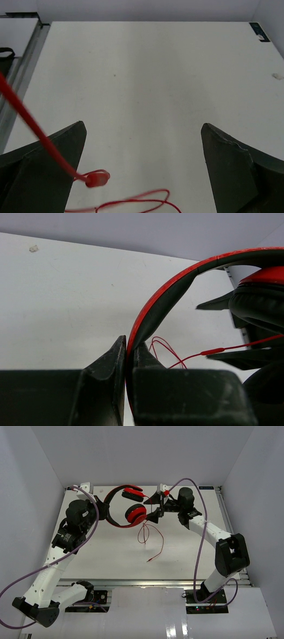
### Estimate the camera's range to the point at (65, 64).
~572 mm

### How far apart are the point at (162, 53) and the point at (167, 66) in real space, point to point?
~55 mm

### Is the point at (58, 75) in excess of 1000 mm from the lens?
no

